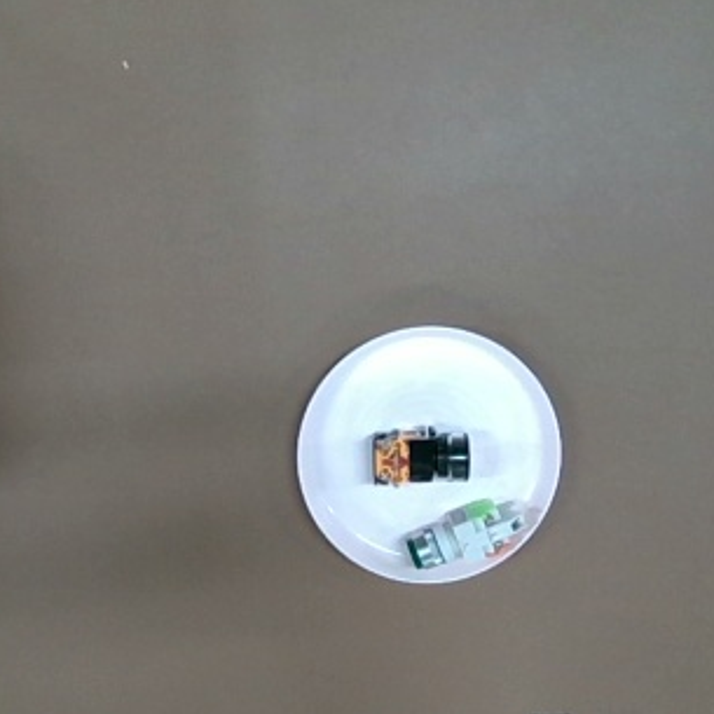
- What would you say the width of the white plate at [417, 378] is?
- 18.5 centimetres
